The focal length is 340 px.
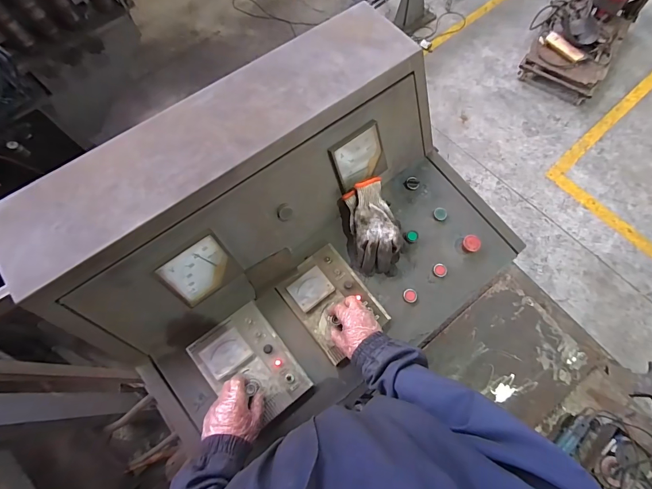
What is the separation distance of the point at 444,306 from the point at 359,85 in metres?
0.486

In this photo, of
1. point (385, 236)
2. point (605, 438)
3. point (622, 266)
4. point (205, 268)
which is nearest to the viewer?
point (205, 268)

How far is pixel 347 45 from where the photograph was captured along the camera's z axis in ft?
2.240

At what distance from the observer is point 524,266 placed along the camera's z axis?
88.02 inches

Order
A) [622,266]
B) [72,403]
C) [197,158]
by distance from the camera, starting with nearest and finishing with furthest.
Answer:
[197,158] → [72,403] → [622,266]

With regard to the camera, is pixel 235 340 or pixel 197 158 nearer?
pixel 197 158

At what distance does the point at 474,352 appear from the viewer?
140.1cm

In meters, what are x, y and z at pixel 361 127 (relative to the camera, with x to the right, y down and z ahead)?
(0.071, -0.232, 0.680)

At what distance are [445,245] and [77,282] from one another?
0.684m

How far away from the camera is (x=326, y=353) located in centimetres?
68.1

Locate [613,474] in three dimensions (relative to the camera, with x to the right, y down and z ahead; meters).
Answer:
(1.000, 0.799, 1.116)

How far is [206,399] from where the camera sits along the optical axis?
643 mm

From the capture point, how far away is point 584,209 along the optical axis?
232.1 cm

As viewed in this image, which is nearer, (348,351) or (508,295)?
(348,351)

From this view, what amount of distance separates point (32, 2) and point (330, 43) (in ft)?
7.504

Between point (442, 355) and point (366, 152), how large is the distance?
0.985 m

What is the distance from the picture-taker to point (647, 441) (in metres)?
1.193

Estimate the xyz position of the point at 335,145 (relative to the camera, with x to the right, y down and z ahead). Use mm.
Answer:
(20, -191, 667)

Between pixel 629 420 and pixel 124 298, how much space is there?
1760mm

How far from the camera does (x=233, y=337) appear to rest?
26.06 inches

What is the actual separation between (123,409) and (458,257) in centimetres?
129.0

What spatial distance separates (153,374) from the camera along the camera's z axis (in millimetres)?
662

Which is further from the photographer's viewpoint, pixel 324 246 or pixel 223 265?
pixel 324 246
